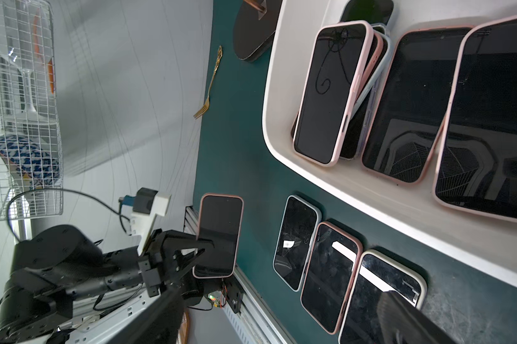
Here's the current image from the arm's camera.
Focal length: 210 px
(1) Distance from the jaw tips to the pink-rimmed phone near (344,40) along the approach axis? Tell me briefly.
Solution: 22.5 cm in the pointing direction.
(2) Estimate the vertical offset, in the end effector's frame, from the end-effector axis to the pink-rimmed phone near (344,40). Answer in a sentence.
Solution: The pink-rimmed phone near (344,40) is 11.8 cm up.
(3) To point directly at the pink-cased phone near (367,43), which way does the arm need to shift in the wrist camera view, upward or downward? Answer in a sentence.
Solution: That's a move up.
(4) Give me the in-plane correction for aiming the gripper at the dark phone near (411,108). Answer in a sentence.
Solution: Go 15.1 cm to the right and 5.3 cm up.
(5) Compute the distance along the gripper's forward axis from the finger tips to the dark phone near (411,108). Tell me briefly.
Solution: 18.8 cm in the pointing direction.
